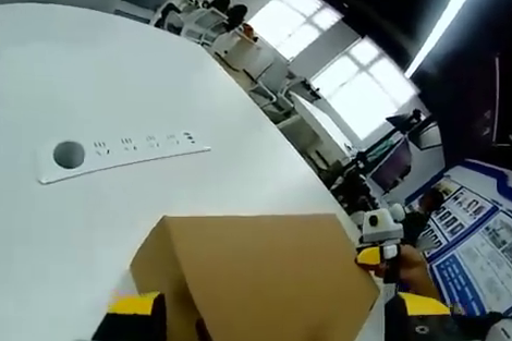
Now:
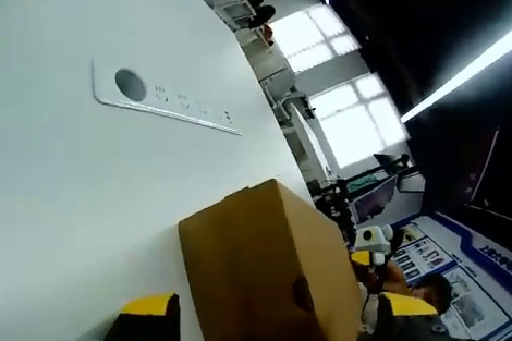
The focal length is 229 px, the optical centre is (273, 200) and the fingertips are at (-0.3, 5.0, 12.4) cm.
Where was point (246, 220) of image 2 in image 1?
[188, 249]
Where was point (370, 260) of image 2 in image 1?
[381, 257]
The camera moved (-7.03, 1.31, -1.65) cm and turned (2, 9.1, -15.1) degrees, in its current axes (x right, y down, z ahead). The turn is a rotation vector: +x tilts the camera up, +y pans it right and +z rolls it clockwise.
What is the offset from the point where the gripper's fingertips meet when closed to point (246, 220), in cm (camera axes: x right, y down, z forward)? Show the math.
Match in image 1: (188, 249)
Lens distortion: small
Without the rotation = (188, 249) rotated by (-2, -9.1, 15.1) degrees = (131, 231)
Disparity in x = 131 - 246 = -115 px
Pixels from centre = 131 - 273 = -142 px
Depth = (focal length * move right - pixels from centre * move ahead) / disparity = (229 * (-7.03) - (-142) * (-1.65)) / (-115) = (-1609.87 - 234.3) / (-115) = -1844.17 / (-115) = 16.0 cm
Right of the camera = (x - centre x) * depth / focal length = (246 - 273) * 16.0 / 229 = -1.9 cm
Down from the camera = (y - centre y) * depth / focal length = (220 - 200) * 16.0 / 229 = 1.4 cm
Offset = (right, down, depth) - fingertips = (-1.9, 1.4, 16.0) - (-0.3, 5.0, 12.4) = (-1.6, -3.6, 3.6) cm
Between the fingers? no
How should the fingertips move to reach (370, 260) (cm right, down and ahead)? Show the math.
Match in image 1: (381, 257)
Lens distortion: noticeable, but triangulation still works here
Without the rotation = (381, 257) rotated by (-2, -9.1, 15.1) degrees = (322, 283)
Disparity in x = 322 - 370 = -48 px
Pixels from centre = 322 - 273 = 49 px
Depth = (focal length * move right - pixels from centre * move ahead) / disparity = (229 * (-7.03) - 49 * (-1.65)) / (-48) = (-1609.87 - (-80.85)) / (-48) = -1529.02 / (-48) = 31.9 cm
Right of the camera: about 14.8 cm
Down from the camera: about 9.3 cm
Offset = (right, down, depth) - fingertips = (14.8, 9.3, 31.9) - (-0.3, 5.0, 12.4) = (15.1, 4.3, 19.5) cm
Between the fingers? no
